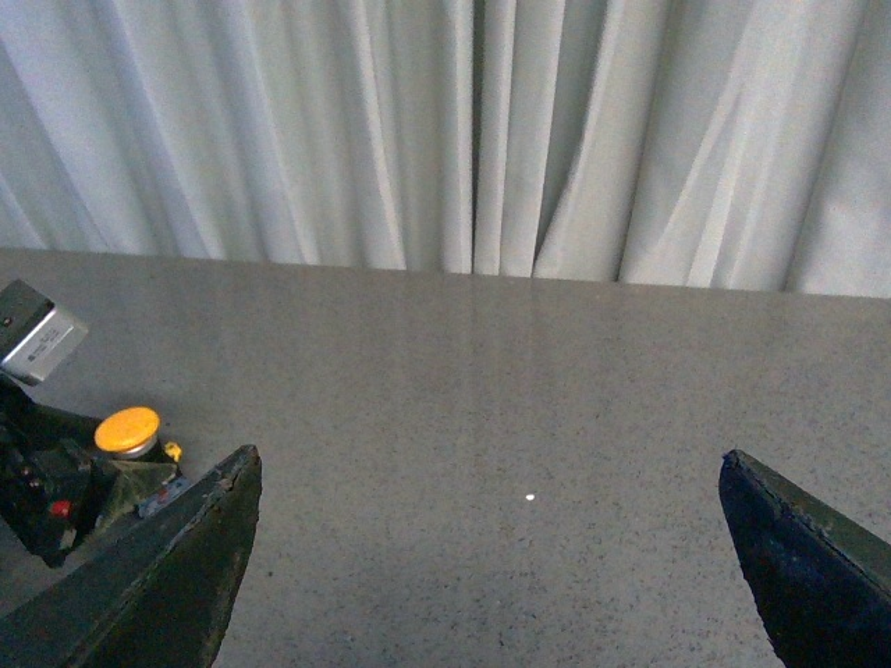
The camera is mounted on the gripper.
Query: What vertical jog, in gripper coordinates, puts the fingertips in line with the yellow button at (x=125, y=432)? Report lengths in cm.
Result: Down 15.1cm.
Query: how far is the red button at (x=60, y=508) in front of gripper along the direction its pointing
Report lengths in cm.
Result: 13.9cm.
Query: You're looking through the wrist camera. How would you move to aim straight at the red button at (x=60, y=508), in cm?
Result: Left 22.1cm / down 16.2cm.
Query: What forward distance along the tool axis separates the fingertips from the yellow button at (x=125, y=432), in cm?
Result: 19.1cm.
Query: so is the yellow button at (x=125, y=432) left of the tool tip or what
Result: Yes.
